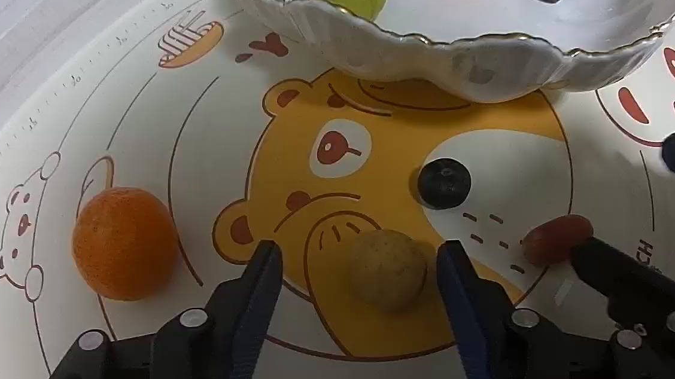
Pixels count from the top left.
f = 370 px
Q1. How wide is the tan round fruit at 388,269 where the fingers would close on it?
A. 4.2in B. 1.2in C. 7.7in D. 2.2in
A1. B

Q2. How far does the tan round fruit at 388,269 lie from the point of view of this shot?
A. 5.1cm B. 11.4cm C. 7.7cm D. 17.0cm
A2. B

